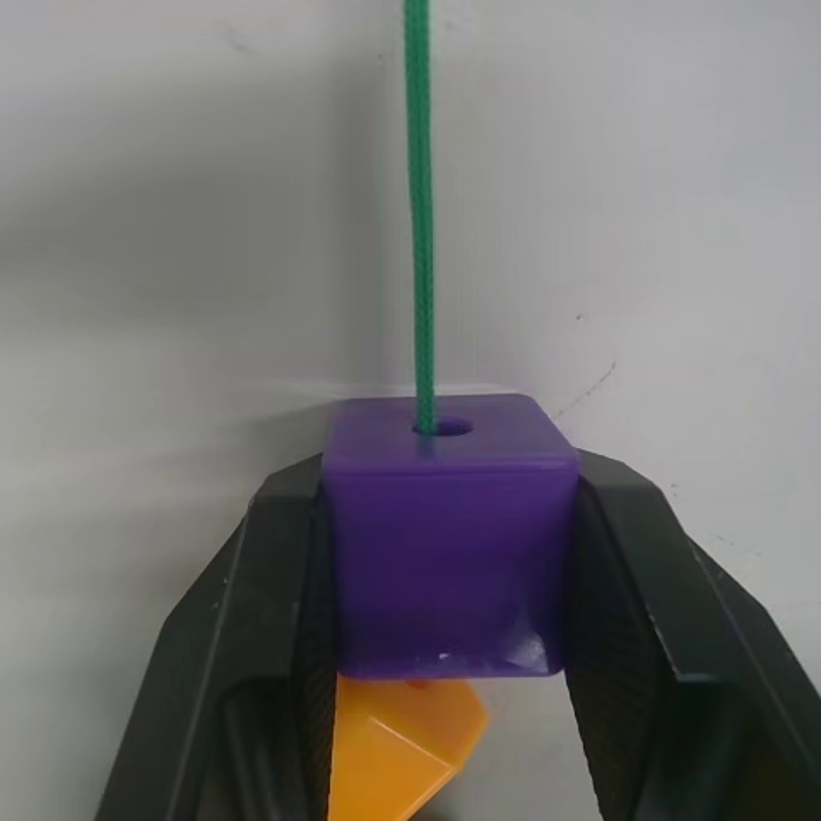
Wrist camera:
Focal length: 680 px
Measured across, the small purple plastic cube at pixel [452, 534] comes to 27 millimeters.
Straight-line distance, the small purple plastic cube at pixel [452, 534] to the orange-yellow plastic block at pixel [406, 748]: 39 millimeters.
